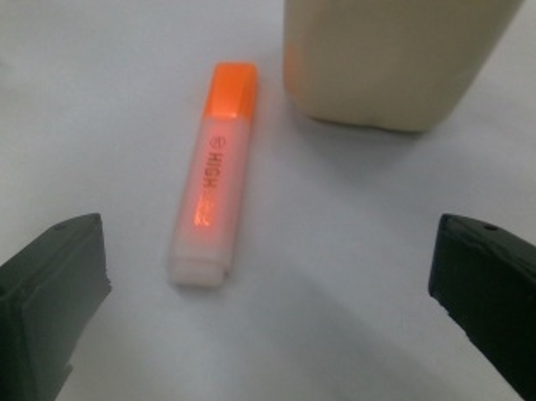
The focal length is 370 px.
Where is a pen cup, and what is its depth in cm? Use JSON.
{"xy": [391, 55], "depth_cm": 13.7}
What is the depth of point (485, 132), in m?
0.176
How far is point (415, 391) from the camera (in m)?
0.125
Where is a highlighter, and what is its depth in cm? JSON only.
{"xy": [214, 174], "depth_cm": 16.0}
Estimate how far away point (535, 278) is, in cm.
6.5
